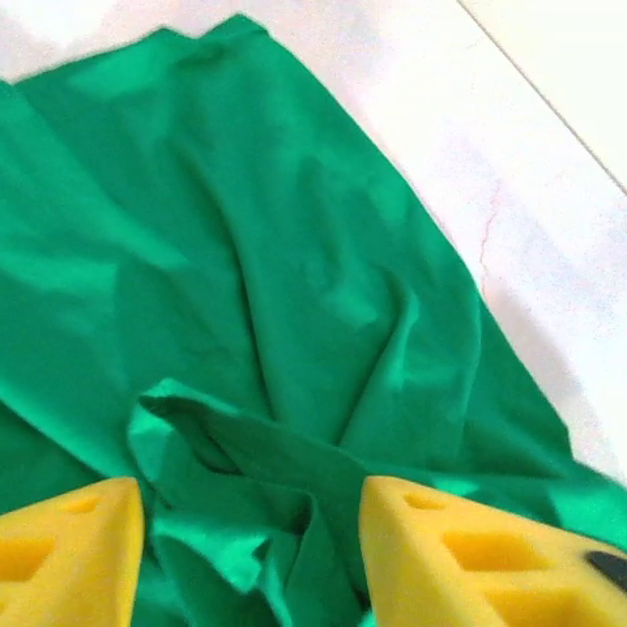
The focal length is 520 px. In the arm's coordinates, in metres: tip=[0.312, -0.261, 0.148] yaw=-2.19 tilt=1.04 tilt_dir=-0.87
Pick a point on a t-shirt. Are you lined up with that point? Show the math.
T-shirt: at (216, 261)
Going straight down, the gripper lands at: (123, 561)
Offset right in the image ≈ 0.032 m
Offset up in the image ≈ 0.146 m
Image right, in the arm's axes = (cos(yaw), sin(yaw)) = (cos(-2.19), sin(-2.19)) = (-0.580, -0.814)
Image up, in the arm's axes = (-sin(yaw), cos(yaw)) = (0.814, -0.580)
Move = offset right · image right + offset up · image up = 0.032 · (-0.580, -0.814) + 0.146 · (0.814, -0.580) = (0.100, -0.111) m
Goal = tip + move = (0.312, -0.261) + (0.100, -0.111) = (0.412, -0.372) m
Length of the move = √(0.100² + (-0.111)²) = 0.149 m
Lined up (within 0.02 m)? 0.149 ≥ 0.02, so no
